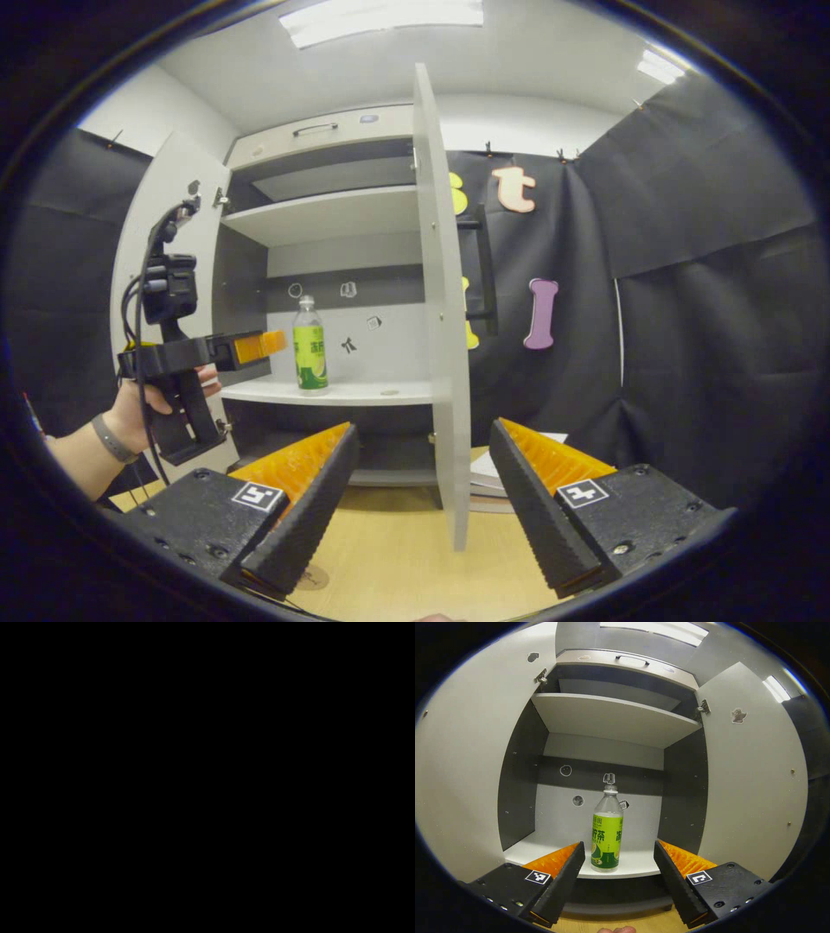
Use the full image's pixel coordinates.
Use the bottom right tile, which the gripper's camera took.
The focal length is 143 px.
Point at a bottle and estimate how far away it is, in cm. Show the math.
Location: (606, 827)
Edges: (592, 827), (622, 830)
Span in the image = sqrt((622 - 592)**2 + (830 - 827)**2) = 30 px
Real span ~ 5.5 cm
Depth = focal length * real span / span in the image = 143 * 5.5 / 30 = 26.2 cm
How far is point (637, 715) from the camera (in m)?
0.347
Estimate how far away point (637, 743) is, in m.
0.538
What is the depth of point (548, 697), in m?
0.267
